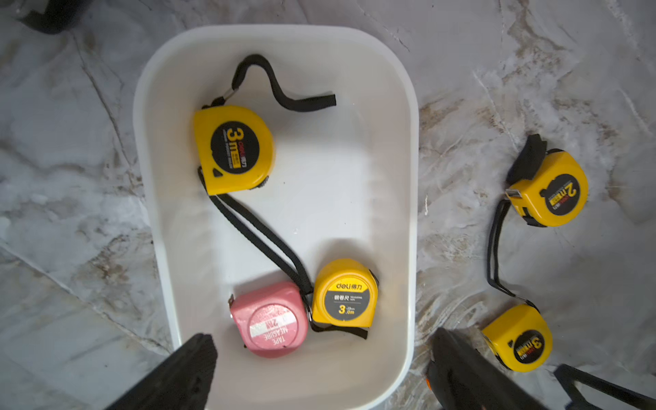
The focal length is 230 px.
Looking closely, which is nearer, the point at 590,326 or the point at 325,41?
the point at 325,41

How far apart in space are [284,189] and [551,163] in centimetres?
24.3

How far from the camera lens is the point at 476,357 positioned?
0.074 metres

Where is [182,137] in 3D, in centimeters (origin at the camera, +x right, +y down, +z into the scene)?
(-10.1, -5.1, 16.4)

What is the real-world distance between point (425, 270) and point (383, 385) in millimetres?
108

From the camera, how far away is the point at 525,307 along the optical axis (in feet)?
0.793

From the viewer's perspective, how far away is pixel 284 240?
0.686ft

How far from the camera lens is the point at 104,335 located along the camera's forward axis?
206 millimetres

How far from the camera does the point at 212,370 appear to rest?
92 millimetres

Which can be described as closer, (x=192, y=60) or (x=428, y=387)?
(x=192, y=60)

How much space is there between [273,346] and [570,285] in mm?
333

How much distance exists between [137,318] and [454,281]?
0.308 metres

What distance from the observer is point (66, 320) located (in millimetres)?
200

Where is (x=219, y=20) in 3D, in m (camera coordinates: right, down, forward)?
(-0.080, -0.139, 0.177)

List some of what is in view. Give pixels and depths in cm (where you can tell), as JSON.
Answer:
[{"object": "marble tabletop", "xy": [70, 213], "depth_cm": 18.6}, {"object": "black strap", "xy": [255, 237], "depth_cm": 20.4}, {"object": "pink tape measure", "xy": [270, 325], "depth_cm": 19.9}, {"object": "large yellow tape measure", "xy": [233, 149], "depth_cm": 16.7}, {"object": "small yellow tape measure", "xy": [344, 292], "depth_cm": 19.5}, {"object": "storage box", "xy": [408, 149]}]

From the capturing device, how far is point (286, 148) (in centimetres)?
19.6

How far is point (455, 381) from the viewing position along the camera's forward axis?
0.080m

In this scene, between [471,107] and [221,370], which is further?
[471,107]
